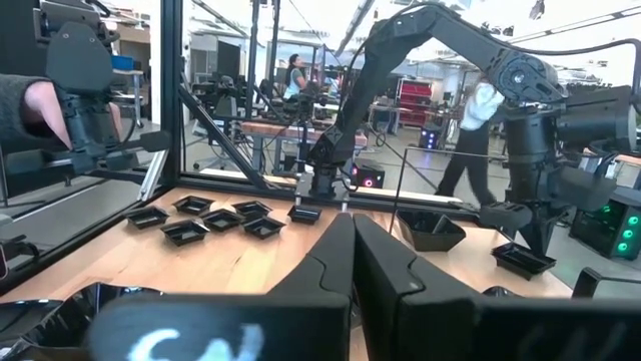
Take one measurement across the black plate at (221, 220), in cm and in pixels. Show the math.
Actual size ≈ 6.0 cm
Opposite edges: (205, 225), (238, 214)
Size in the image = √((238 − 205)² + (225 − 214)²) = 35 px
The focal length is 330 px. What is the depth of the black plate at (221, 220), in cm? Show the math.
Distance from the camera = focal length × actual size ÷ size in the image = 330 × 6.0 ÷ 35 = 56.6 cm
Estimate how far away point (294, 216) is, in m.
0.634
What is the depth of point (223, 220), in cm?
58.2
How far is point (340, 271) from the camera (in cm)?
6.7
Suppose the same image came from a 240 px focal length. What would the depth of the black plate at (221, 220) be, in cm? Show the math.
Distance from the camera = focal length × actual size ÷ size in the image = 240 × 6.0 ÷ 35 = 41.1 cm
